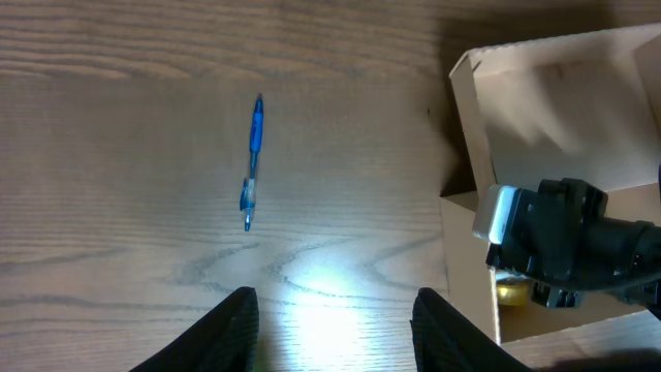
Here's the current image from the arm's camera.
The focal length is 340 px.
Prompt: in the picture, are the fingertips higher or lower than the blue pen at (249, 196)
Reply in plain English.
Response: In the picture, the fingertips appear lower than the blue pen at (249, 196).

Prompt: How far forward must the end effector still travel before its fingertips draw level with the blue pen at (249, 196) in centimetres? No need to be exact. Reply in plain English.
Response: 26 cm from the fingertips.

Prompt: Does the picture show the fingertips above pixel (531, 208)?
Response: No.

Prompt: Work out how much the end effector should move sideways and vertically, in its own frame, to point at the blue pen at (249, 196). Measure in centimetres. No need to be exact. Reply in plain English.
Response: Move the gripper 9 cm left and 10 cm down.

